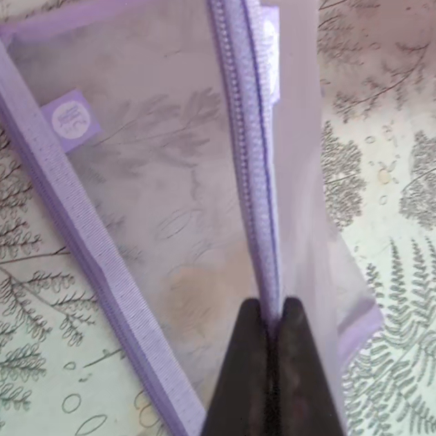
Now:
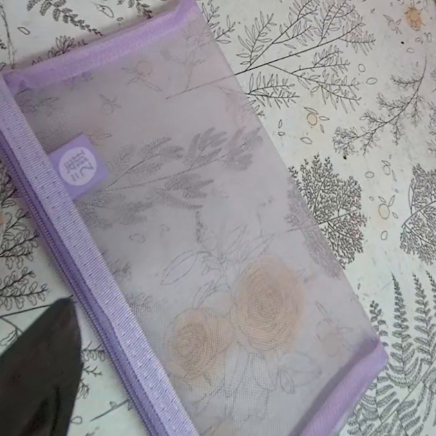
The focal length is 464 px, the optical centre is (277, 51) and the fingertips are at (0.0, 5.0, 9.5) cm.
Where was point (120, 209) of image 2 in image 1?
[115, 165]
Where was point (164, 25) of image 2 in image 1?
out of view
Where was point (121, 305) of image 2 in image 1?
[114, 256]
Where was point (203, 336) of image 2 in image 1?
[197, 291]
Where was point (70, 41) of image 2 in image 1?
out of view
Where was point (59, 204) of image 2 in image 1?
[52, 157]
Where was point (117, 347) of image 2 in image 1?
[110, 296]
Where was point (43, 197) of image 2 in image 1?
[36, 149]
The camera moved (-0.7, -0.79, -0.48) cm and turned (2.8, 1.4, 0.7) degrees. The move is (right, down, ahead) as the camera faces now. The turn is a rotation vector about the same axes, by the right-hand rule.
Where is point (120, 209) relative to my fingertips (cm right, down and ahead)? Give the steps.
Same point in image 1: (115, 165)
Lens distortion: small
Without the rotation = (115, 165) rotated by (-2.8, -1.4, -0.7) degrees = (101, 193)
Disparity in x = 101 - 120 = -19 px
Pixels from centre = 101 - 277 = -176 px
Depth = (focal length × move right - pixels from centre × move ahead) / disparity = (464 × (-0.7) - (-176) × (-0.48)) / (-19) = (-324.8 - 84.48) / (-19) = -409.28 / (-19) = 21.5 cm
Right of the camera ≈ -7.3 cm
Down from the camera ≈ 6.8 cm
Offset = (right, down, depth) - fingertips = (-7.3, 6.8, 21.5) - (0.0, 5.0, 9.5) = (-7.3, 1.8, 12.0) cm
Would the fingertips close on that exact spot? no
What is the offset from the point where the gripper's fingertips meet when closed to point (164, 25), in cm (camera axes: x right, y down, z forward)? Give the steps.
Same point in image 1: out of view, so can't triangulate
Estimated depth ≈ 24.8 cm
Right of the camera = (x - centre x) × depth / focal length = (164 - 277) × 24.8 / 464 = -6.0 cm
Down from the camera = (y - centre y) × depth / focal length = (25 - 51) × 24.8 / 464 = -1.4 cm
Offset = (right, down, depth) - fingertips = (-6.0, -1.4, 24.8) - (0.0, 5.0, 9.5) = (-6.0, -6.4, 15.3) cm
Would the fingertips close on that exact spot? no
